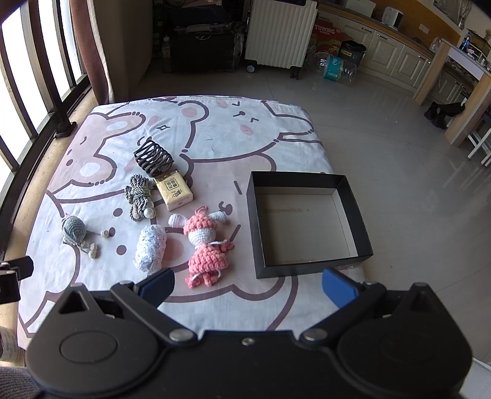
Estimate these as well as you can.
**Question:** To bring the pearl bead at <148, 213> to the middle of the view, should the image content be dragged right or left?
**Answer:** right

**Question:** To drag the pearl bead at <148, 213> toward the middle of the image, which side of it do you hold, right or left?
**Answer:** right

